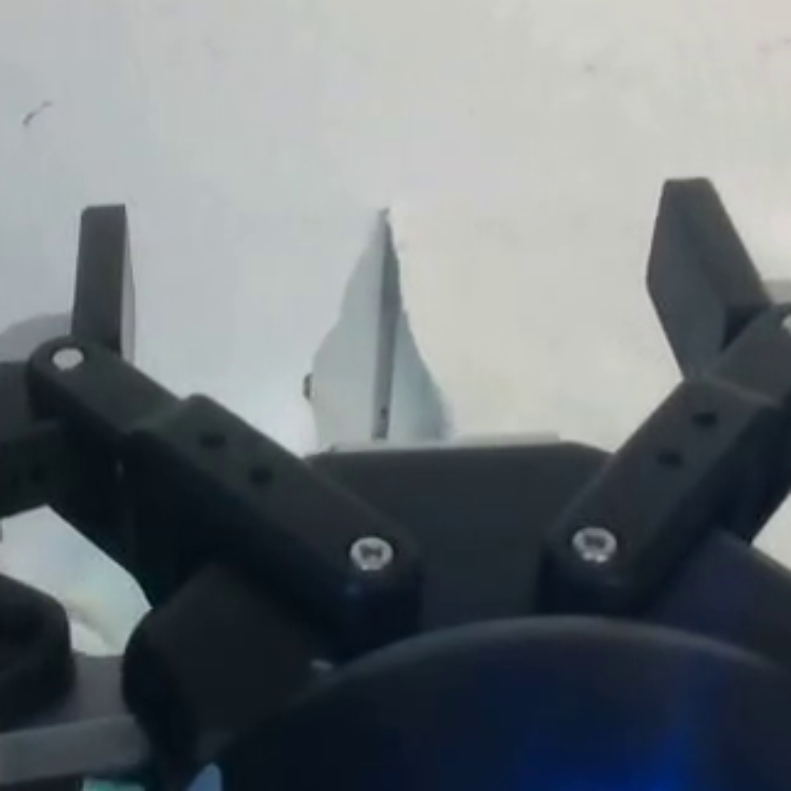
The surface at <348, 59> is 0 millimetres above the work surface.
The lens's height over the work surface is 540 millimetres.
